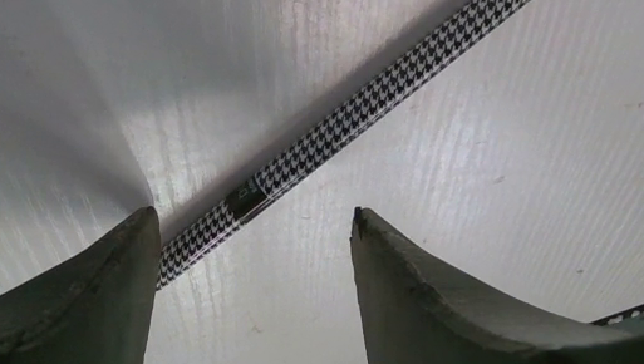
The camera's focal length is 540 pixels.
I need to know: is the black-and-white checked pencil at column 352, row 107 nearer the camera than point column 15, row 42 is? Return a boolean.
false
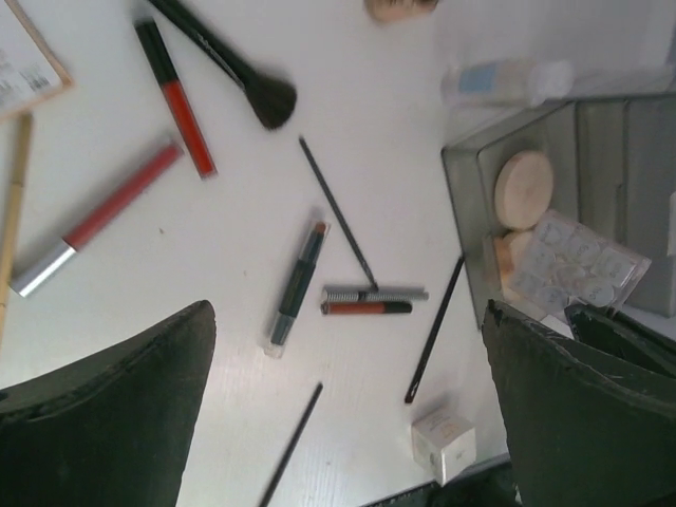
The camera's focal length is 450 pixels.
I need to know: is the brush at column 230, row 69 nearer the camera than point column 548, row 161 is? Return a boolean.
true
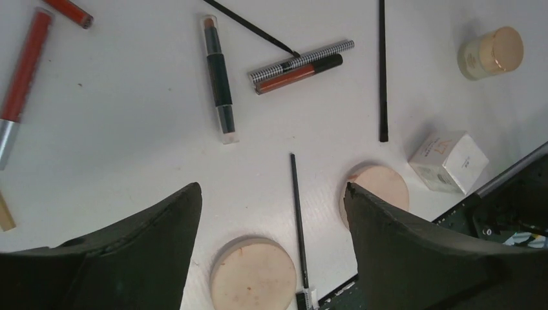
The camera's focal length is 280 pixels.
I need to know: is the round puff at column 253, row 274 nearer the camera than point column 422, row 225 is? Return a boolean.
false
